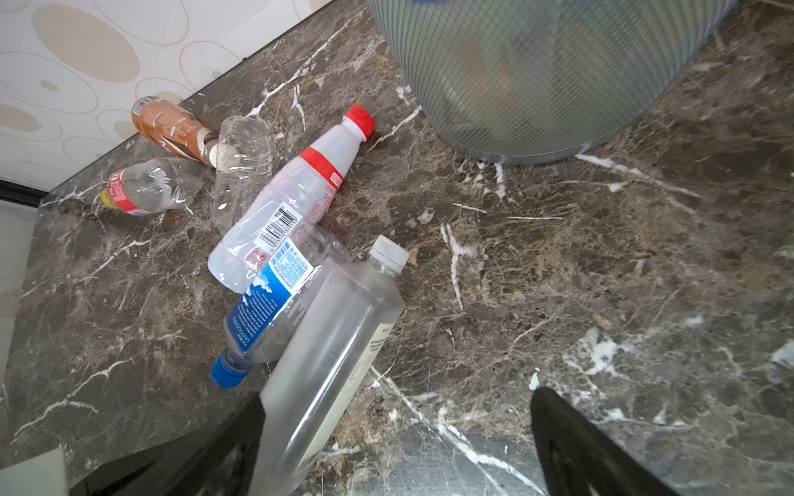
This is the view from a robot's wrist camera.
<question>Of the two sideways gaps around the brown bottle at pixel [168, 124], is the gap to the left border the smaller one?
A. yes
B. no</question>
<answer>A.</answer>
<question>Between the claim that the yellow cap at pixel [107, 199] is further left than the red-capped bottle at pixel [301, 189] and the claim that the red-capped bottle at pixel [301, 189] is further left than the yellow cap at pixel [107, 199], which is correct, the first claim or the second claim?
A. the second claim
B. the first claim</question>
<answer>B.</answer>
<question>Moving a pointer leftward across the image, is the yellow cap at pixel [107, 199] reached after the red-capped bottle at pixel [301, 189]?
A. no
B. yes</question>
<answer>B.</answer>
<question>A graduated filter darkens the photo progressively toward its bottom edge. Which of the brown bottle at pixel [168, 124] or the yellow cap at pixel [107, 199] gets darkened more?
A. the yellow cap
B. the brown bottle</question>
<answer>A.</answer>
